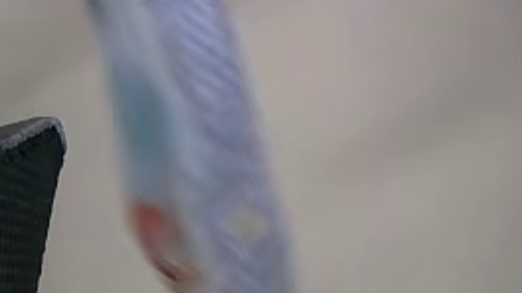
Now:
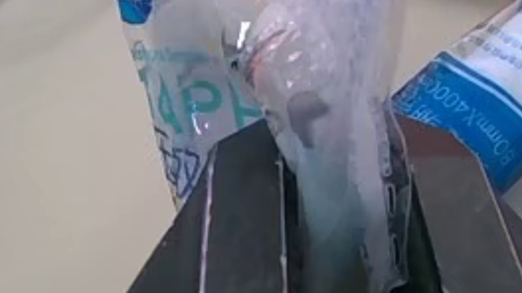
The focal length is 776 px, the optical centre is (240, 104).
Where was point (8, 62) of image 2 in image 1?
[247, 6]
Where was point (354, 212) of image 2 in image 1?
moved
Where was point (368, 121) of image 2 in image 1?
moved
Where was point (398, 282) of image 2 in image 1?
on the gripper
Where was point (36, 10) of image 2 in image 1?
out of view
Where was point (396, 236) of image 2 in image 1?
on the gripper
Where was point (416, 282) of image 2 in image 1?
on the gripper
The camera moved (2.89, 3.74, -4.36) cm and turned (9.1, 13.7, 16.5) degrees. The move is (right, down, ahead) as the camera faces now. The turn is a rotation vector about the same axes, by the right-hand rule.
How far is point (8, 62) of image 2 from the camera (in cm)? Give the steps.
In image 1: (247, 6)
Lens distortion: small
Corrected for the turn = (247, 6) rotated by (-9.1, -13.7, -16.5) degrees = (50, 157)
Parallax in y = 157 − 62 = 95 px
Pixels from centre = 157 − 104 = 53 px
Depth = (focal length × move down − pixels from centre × move ahead) ÷ parallax = (776 × 3.74 − 53 × (-4.36)) ÷ 95 = (2902.24 − (-231.08)) ÷ 95 = 3133.32 ÷ 95 = 33.0 cm
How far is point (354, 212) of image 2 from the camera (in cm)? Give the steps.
In image 1: it moved, so can't triangulate
Depth ≈ 6.9 cm
